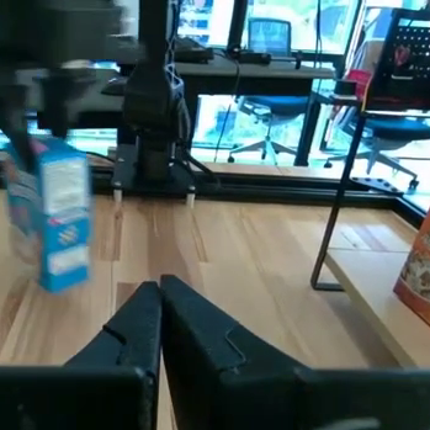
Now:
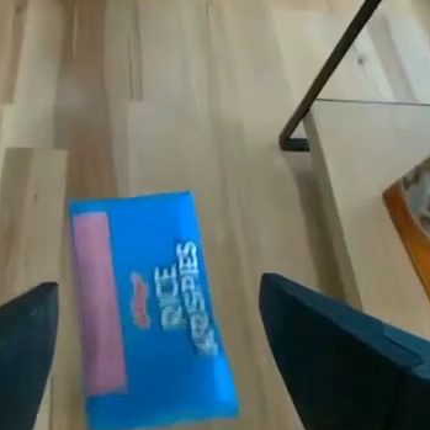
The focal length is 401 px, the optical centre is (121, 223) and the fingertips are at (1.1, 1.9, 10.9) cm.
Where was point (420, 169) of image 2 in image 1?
[408, 263]
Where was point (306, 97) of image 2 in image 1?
[321, 249]
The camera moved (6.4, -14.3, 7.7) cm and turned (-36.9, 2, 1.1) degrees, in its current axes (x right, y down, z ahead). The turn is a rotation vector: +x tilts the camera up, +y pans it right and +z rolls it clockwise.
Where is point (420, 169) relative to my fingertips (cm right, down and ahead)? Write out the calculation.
Match in image 1: (408, 263)
Lens distortion: small
With the camera's turn undone = (408, 263) rotated by (36.9, -2, -1.1) degrees = (430, -24)
Disparity in y = -24 - 169 = -193 px
Pixels from centre = -24 - 223 = -247 px
Depth = (focal length * move down - pixels from centre * move ahead) / disparity = (401 * (-14.3) - (-247) * 7.7) / (-193) = (-5734.3 - (-1901.9)) / (-193) = -3832.4 / (-193) = 19.9 cm
Right of the camera ~ 15.1 cm
Down from the camera ~ -2.7 cm
From the fingertips = (right, down, depth) - fingertips = (15.1, -2.7, 19.9) - (1.1, 1.9, 10.9) = (14.0, -4.6, 9.0) cm
Between the fingers? no
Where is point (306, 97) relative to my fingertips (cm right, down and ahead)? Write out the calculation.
Match in image 1: (321, 249)
Lens distortion: small
With the camera's turn undone = (321, 249) rotated by (36.9, -2, -1.1) degrees = (338, -42)
Disparity in y = -42 - 97 = -139 px
Pixels from centre = -42 - 223 = -265 px
Depth = (focal length * move down - pixels from centre * move ahead) / disparity = (401 * (-14.3) - (-265) * 7.7) / (-139) = (-5734.3 - (-2040.5)) / (-139) = -3693.8 / (-139) = 26.6 cm
Right of the camera = (x - centre x) * depth / focal length = (306 - 121) * 26.6 / 401 = 12.3 cm
Down from the camera = (y - centre y) * depth / focal length = (97 - 223) * 26.6 / 401 = -8.4 cm
From the fingertips = (right, down, depth) - fingertips = (12.3, -8.4, 26.6) - (1.1, 1.9, 10.9) = (11.2, -10.3, 15.7) cm
Between the fingers? no
